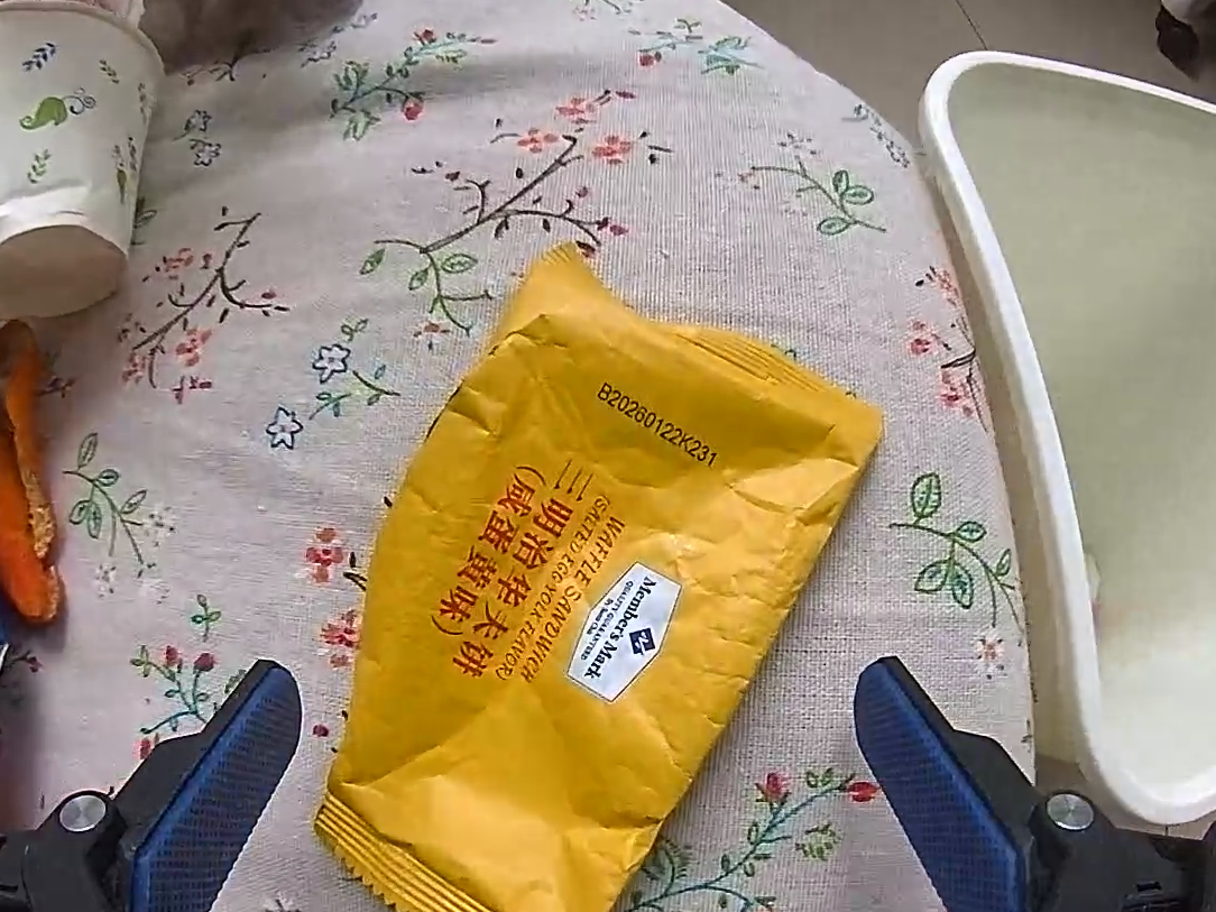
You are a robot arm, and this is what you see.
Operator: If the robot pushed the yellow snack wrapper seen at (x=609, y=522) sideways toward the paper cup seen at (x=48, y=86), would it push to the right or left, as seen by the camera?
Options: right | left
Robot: left
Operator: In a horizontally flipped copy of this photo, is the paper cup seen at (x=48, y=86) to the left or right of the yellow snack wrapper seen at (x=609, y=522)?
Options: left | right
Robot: right
